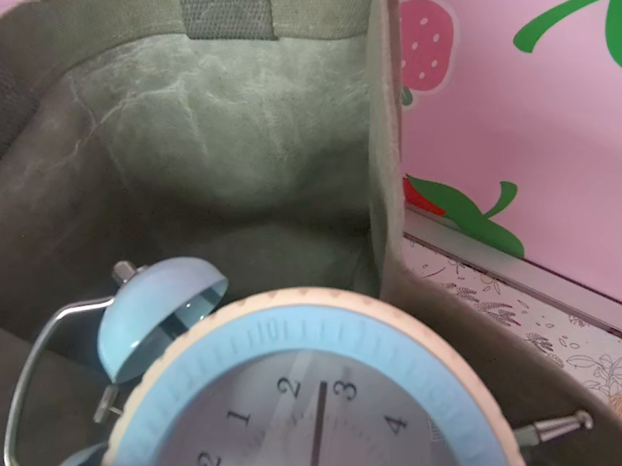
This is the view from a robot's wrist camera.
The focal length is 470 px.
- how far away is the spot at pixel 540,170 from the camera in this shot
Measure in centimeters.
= 32.4
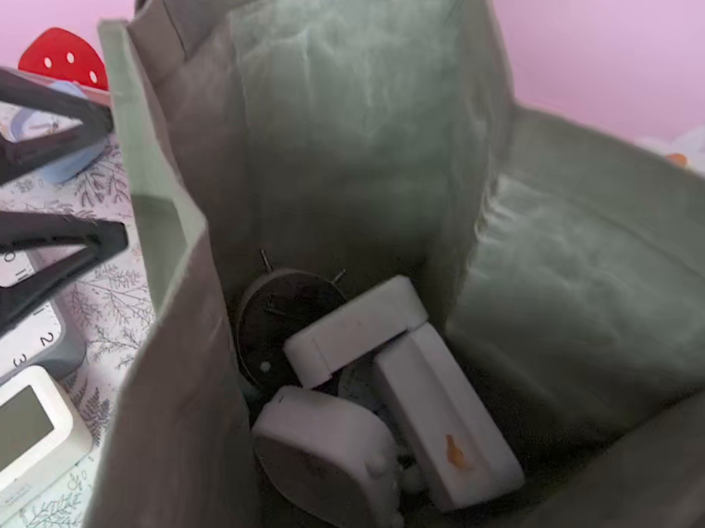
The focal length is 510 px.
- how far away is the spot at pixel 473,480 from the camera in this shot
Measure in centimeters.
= 28.9
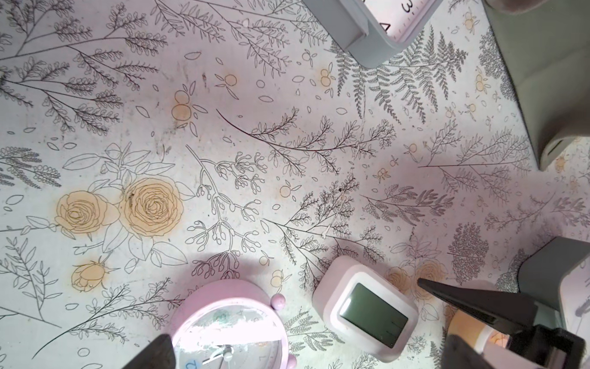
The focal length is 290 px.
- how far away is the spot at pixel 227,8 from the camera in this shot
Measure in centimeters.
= 21.3
